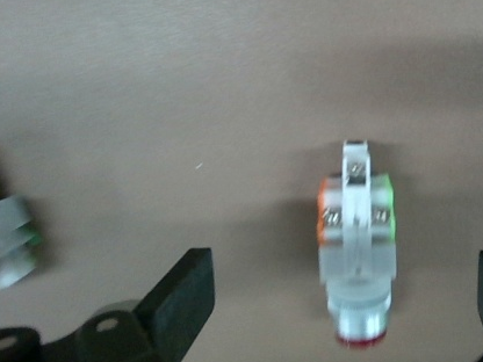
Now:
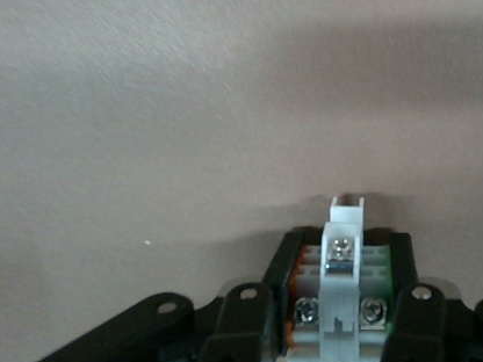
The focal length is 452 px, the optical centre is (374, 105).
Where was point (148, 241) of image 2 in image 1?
[199, 165]
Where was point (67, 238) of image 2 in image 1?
[137, 161]
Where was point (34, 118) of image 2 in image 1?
[115, 66]
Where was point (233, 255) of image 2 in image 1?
[265, 178]
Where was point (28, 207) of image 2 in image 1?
[107, 135]
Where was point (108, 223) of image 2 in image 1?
[169, 149]
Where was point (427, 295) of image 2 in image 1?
on the gripper
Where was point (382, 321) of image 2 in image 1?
[382, 215]
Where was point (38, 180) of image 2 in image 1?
[116, 114]
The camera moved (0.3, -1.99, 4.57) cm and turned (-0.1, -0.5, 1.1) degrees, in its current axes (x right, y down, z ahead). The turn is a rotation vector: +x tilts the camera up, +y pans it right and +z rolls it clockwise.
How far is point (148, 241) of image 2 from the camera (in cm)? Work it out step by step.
Match in image 1: (199, 165)
Lens distortion: small
Corrected for the turn = (199, 165) rotated by (0.1, 0.5, -1.1) degrees = (205, 167)
Parallax in y = 167 − 241 = -74 px
Pixels from centre = 167 − 105 = 62 px
Depth = (focal length × move down − pixels from centre × move ahead) / parallax = (452 × (-1.99) − 62 × 4.57) / (-74) = (-899.48 − 283.34) / (-74) = -1182.82 / (-74) = 16.0 cm
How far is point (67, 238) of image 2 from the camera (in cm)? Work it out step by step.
Match in image 1: (137, 161)
Lens distortion: small
Corrected for the turn = (137, 161) rotated by (0.1, 0.5, -1.1) degrees = (143, 164)
Parallax in x = 143 − 67 = 76 px
Pixels from centre = 143 − 374 = -231 px
Depth = (focal length × move right − pixels from centre × move ahead) / parallax = (452 × 0.3 − (-231) × 4.57) / 76 = (135.6 − (-1055.67)) / 76 = 1191.27 / 76 = 15.7 cm
